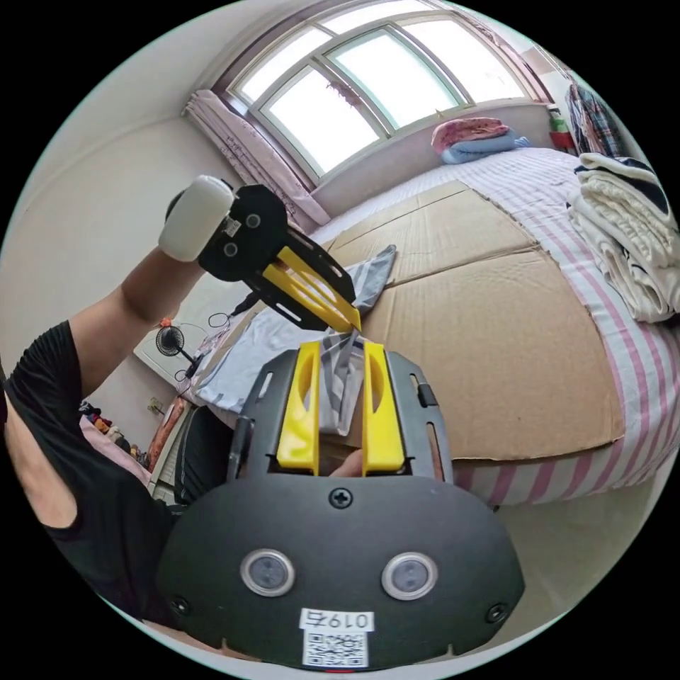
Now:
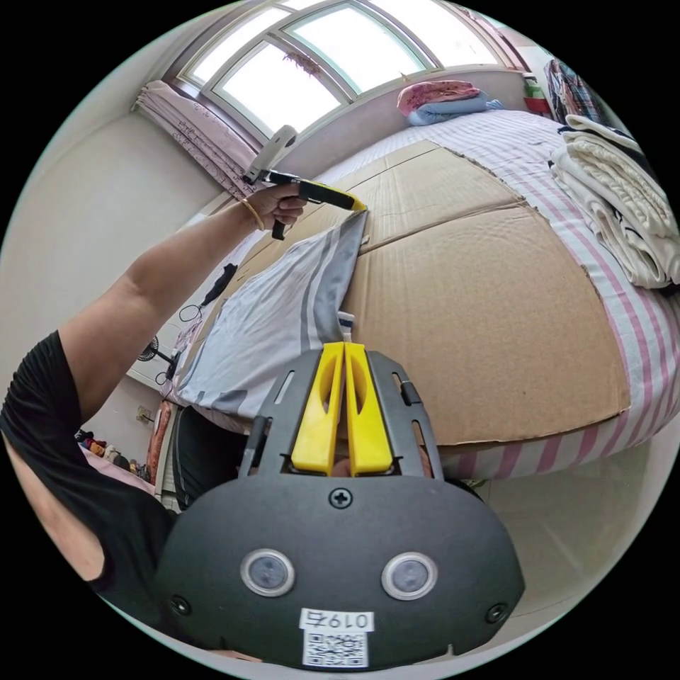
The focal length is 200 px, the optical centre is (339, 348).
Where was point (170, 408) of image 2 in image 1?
[183, 405]
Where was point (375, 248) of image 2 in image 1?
[401, 284]
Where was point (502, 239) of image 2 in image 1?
[514, 281]
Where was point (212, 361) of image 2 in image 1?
[236, 368]
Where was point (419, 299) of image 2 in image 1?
[435, 332]
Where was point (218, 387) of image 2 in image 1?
[237, 393]
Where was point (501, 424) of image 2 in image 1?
[496, 444]
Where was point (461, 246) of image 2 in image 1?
[477, 287]
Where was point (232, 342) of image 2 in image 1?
[258, 353]
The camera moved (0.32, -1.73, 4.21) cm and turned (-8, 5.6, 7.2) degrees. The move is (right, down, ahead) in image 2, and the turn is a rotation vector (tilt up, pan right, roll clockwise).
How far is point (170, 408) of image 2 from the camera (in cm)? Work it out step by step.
Same point in image 1: (183, 405)
Lens distortion: too large to triangulate
Depth: about 145.6 cm
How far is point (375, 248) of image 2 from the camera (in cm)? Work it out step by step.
Same point in image 1: (401, 284)
Lens distortion: too large to triangulate
Depth: about 43.4 cm
